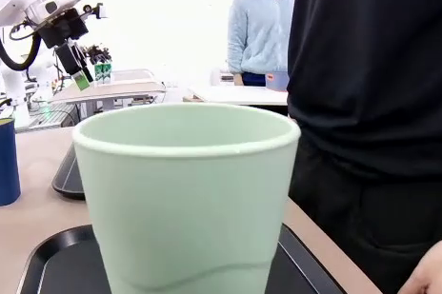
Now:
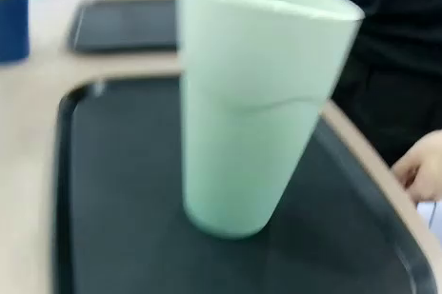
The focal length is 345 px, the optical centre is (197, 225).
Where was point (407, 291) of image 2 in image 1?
out of view
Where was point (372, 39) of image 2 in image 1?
[356, 152]
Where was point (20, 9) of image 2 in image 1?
[5, 149]
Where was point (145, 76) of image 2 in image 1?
hidden
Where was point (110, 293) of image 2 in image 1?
out of view
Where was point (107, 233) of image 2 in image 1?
out of view
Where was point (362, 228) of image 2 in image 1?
out of view
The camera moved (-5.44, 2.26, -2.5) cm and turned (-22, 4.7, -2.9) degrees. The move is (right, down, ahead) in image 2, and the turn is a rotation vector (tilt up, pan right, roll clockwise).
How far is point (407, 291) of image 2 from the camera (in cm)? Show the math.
Same point in image 1: out of view, so can't triangulate
Estimated depth ≈ 22.5 cm
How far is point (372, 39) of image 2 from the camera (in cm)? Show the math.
Same point in image 1: (356, 152)
Lens distortion: too large to triangulate
Estimated depth ≈ 37.1 cm
